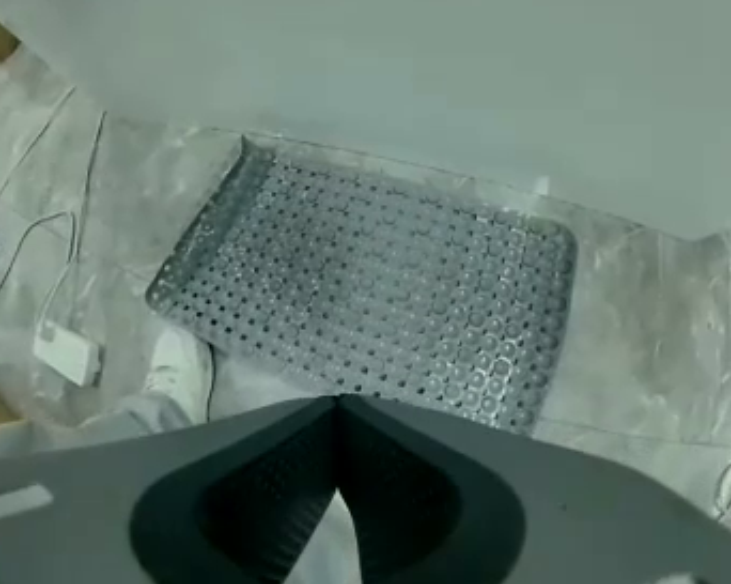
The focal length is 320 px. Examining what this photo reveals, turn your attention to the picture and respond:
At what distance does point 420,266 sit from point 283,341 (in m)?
0.24

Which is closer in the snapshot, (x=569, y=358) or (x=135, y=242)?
(x=569, y=358)

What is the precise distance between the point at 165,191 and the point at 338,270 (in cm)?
42.3

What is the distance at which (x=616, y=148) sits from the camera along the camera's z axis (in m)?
0.32

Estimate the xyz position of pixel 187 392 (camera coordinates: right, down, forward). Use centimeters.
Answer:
(-26.9, 16.2, 45.5)

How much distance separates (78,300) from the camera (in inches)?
22.38

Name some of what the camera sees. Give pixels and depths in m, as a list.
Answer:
- mat [375,283]: 0.485 m

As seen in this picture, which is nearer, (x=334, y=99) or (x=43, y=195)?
(x=334, y=99)

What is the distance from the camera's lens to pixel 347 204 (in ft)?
1.68

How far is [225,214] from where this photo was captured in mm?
536

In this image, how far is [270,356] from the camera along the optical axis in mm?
489

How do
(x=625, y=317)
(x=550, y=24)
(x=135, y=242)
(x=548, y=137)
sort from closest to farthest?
(x=550, y=24)
(x=548, y=137)
(x=625, y=317)
(x=135, y=242)

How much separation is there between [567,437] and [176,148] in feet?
2.94

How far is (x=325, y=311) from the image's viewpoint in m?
0.49

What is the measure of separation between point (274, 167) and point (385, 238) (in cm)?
24.7

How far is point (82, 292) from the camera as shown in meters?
0.57

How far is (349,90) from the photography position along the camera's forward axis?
0.38 meters

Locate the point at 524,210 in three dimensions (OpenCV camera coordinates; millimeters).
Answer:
(252, -121, 473)
